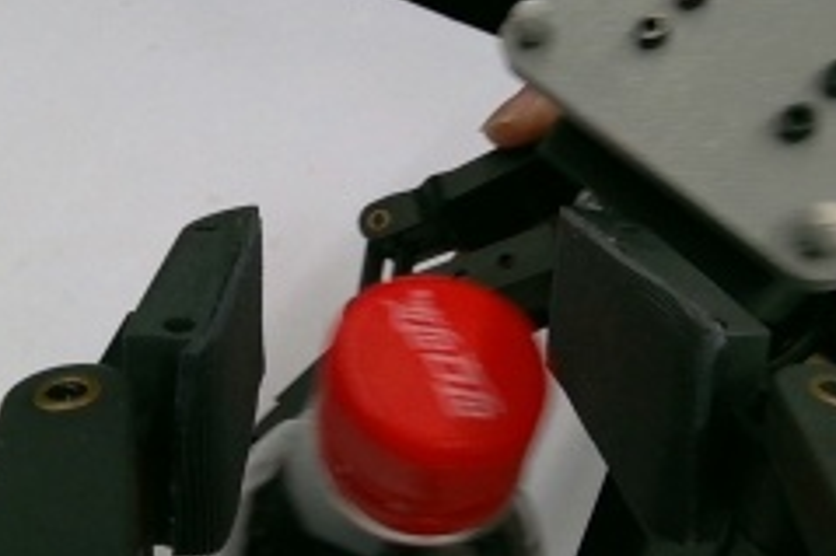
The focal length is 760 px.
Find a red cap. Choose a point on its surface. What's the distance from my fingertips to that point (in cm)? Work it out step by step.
Where the fingertips would meet: pixel (421, 313), depth ≈ 11.4 cm
Red cap: pixel (431, 368), depth ≈ 9.8 cm
Forward = object depth - fingertip depth = 9.8 - 11.4 = -1.6 cm
Right of the fingertips ≈ 0.0 cm
Down from the fingertips ≈ 0.6 cm
Distance = √(forward² + right² + down²) = √((-1.6)² + 0.0² + 0.6²) = 1.7 cm
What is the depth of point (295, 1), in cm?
51.1
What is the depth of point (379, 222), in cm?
17.0
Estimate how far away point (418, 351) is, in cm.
10.0
